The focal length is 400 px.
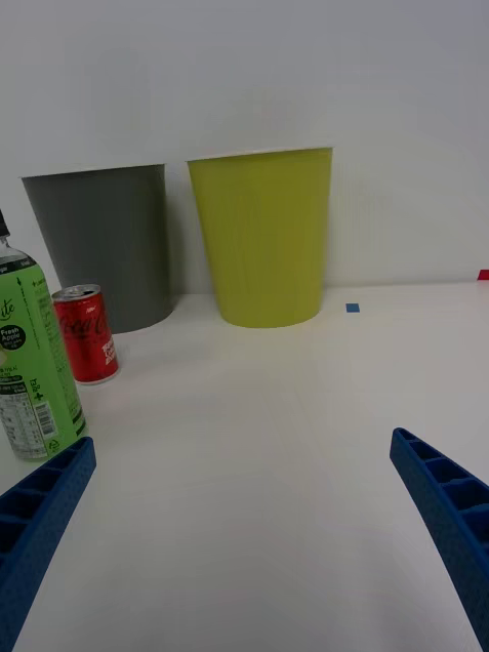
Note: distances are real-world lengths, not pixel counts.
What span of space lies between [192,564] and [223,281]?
386mm

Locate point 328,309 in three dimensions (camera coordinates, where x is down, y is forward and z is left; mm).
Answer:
(-26, 620, -129)

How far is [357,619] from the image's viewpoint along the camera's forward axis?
0.207m

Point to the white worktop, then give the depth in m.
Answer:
(266, 491), 0.293 m

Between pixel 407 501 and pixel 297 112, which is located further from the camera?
pixel 297 112

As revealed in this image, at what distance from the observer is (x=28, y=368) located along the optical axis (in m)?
0.309

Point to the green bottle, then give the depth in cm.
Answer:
(30, 368), 30.9 cm

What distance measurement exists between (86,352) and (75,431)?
112mm

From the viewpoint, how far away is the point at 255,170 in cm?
47.1

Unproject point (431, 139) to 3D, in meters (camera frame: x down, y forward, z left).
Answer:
(-0.281, 0.602, -0.281)

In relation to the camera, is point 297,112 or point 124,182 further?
point 297,112

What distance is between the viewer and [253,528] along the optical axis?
0.870ft

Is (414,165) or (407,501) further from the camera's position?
(414,165)

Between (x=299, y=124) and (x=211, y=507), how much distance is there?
0.558 m

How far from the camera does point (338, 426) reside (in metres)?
0.355

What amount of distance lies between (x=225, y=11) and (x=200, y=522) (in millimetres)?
641

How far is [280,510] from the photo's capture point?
277 mm

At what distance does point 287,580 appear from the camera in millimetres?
229

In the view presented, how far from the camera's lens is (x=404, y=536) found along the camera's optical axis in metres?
0.249
